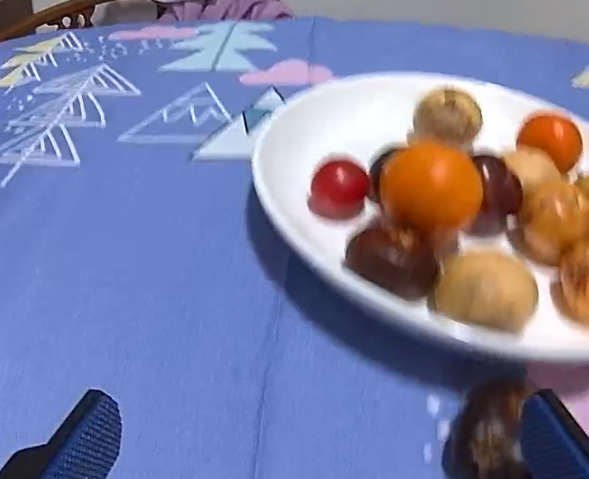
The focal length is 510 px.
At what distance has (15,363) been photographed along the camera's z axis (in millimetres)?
193

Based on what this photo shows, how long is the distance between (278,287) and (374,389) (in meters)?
0.068

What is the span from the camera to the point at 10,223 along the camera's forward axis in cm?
26.6

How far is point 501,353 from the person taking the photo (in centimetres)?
16.6

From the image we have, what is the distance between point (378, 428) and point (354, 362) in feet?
0.104

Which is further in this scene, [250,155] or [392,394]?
[250,155]

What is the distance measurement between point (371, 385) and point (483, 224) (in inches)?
4.23

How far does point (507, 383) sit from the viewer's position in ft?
0.574

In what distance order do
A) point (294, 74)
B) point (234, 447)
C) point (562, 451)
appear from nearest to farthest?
point (562, 451) < point (234, 447) < point (294, 74)

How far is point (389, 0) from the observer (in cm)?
126.3

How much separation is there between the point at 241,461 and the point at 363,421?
0.158ft

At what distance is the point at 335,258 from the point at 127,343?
0.101 m

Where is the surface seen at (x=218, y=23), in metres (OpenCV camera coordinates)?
(-0.085, -0.236, 0.520)

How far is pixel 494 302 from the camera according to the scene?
0.183 meters

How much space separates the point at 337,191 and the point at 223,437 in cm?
12.9

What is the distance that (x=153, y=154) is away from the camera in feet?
1.054

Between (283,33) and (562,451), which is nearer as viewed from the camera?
(562,451)

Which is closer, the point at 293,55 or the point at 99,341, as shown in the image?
the point at 99,341

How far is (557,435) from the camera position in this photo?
0.086 meters

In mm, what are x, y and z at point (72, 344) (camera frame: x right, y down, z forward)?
(-97, 45, 203)

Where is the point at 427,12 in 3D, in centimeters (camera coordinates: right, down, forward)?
(35.9, -62.9, 127.8)

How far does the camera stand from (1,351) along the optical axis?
7.73 inches

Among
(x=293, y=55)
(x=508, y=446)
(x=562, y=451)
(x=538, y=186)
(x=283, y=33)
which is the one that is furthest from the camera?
(x=283, y=33)
